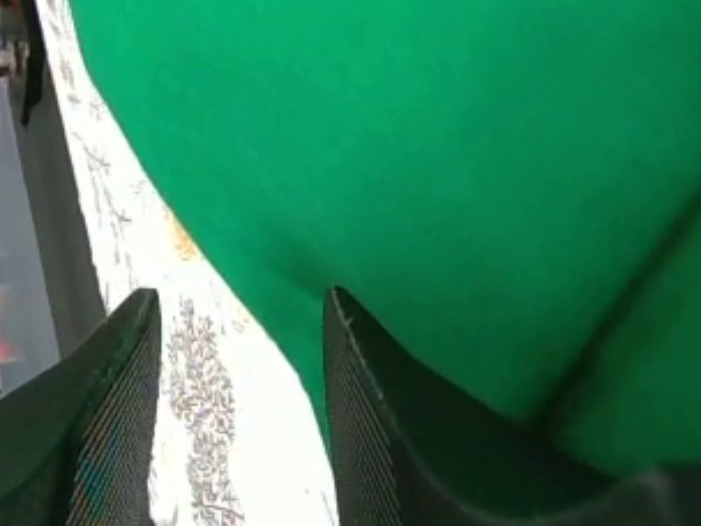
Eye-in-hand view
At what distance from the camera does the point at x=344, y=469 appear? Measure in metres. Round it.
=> 0.12 metres
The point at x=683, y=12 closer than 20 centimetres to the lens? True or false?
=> true
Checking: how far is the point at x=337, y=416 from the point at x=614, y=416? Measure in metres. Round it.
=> 0.04 metres
